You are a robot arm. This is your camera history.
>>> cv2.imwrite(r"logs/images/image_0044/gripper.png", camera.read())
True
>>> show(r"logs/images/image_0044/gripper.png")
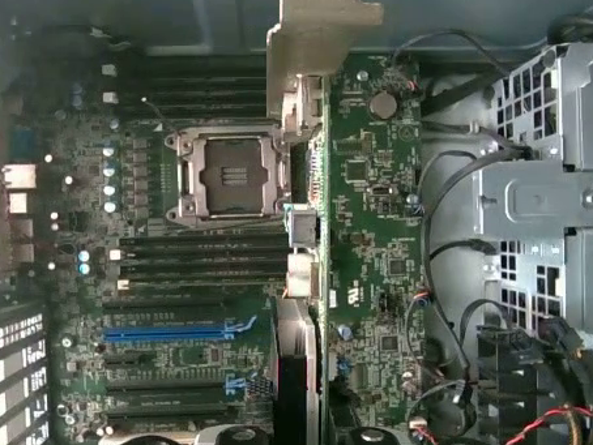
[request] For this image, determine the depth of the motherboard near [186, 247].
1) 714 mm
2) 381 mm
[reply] 2
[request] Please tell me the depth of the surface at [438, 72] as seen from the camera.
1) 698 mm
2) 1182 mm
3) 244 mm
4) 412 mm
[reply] 4
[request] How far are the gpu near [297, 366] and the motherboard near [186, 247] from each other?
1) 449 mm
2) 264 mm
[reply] 2
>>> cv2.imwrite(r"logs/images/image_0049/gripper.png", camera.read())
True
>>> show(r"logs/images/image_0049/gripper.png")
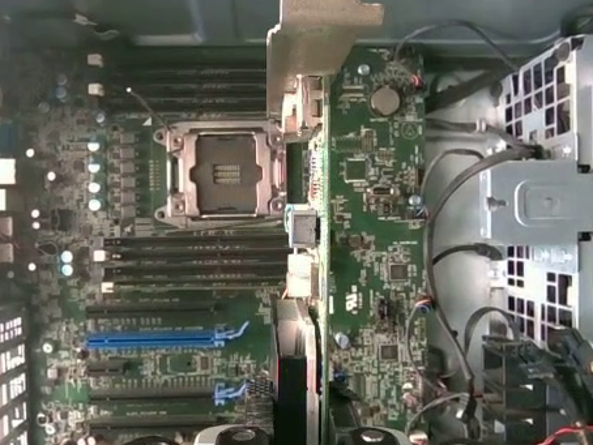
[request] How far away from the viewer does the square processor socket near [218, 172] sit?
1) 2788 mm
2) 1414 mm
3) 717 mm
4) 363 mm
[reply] 4
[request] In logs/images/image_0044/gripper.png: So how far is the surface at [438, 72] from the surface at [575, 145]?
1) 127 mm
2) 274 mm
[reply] 1
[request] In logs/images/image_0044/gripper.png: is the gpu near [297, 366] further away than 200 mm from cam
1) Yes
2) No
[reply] 2
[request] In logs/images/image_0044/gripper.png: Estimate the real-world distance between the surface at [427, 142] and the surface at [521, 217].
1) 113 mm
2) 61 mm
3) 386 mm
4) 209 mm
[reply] 1
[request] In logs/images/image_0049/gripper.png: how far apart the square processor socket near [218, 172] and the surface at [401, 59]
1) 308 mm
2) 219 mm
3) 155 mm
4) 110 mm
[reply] 3
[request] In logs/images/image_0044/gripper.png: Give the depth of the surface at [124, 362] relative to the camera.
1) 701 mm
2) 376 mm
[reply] 2
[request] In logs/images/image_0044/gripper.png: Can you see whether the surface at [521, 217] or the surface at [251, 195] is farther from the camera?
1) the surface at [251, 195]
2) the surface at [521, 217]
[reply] 1
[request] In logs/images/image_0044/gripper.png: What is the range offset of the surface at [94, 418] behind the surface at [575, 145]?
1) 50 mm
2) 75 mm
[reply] 1
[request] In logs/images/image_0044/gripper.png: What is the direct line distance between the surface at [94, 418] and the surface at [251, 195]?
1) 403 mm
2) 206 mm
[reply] 2
